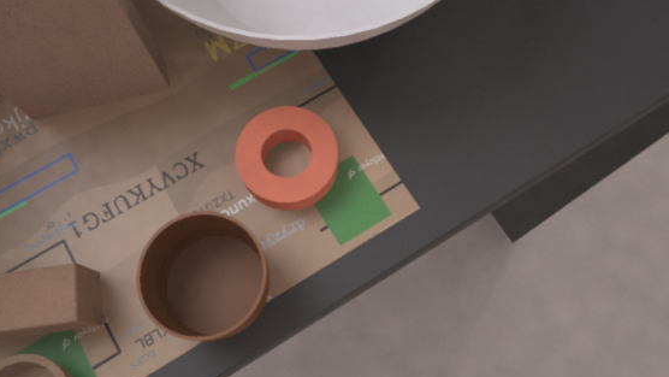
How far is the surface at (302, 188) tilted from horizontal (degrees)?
0
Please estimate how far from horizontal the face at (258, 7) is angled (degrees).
0
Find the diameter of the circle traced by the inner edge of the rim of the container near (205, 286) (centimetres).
6.7
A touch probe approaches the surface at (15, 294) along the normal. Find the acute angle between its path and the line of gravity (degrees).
0
